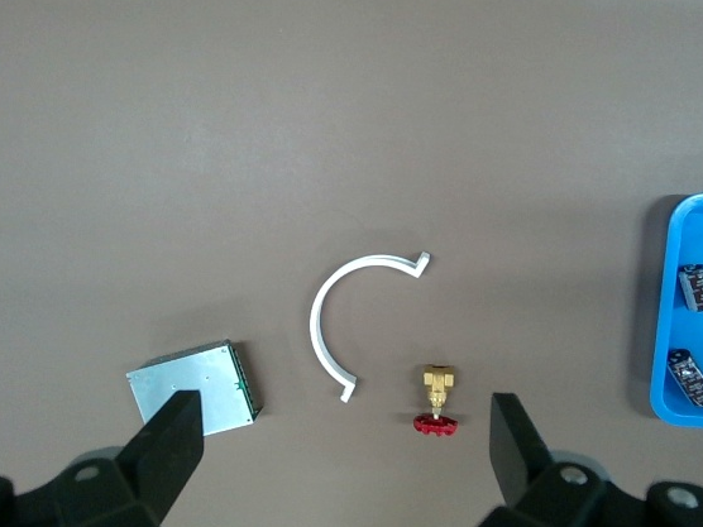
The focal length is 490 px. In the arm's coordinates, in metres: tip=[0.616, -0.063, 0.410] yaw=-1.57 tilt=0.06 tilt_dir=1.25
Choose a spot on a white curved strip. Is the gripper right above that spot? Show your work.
White curved strip: at (343, 377)
Going straight down, the gripper lands at: (387, 264)
Gap right in the picture ≈ -0.054 m
Gap up in the picture ≈ -0.134 m
Picture right, in the arm's axes = (cos(yaw), sin(yaw)) = (cos(-1.57), sin(-1.57)) = (0.001, -1.000)
Picture up, in the arm's axes = (-sin(yaw), cos(yaw)) = (1.000, 0.001)
Move = gap right × picture right + gap up × picture up = -0.054 × (0.001, -1.000) + (-0.134) × (1.000, 0.001) = (-0.134, 0.054) m
Target = tip + move = (0.616, -0.063) + (-0.134, 0.054) = (0.482, -0.009) m
Length of the move = √((-0.134)² + 0.054²) = 0.144 m
Lined up (within 0.02 m)? 0.144 ≥ 0.02, so no
